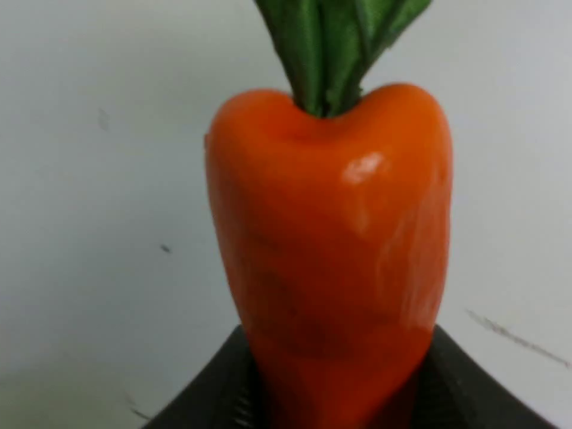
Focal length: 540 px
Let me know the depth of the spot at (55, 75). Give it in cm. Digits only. 17.9
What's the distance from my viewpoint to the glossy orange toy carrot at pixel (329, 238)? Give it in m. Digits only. 0.072
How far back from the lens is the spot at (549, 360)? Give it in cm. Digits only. 16.4
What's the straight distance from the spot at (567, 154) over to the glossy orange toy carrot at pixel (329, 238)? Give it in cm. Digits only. 10.9
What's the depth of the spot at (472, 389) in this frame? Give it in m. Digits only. 0.084
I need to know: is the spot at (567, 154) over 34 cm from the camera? no
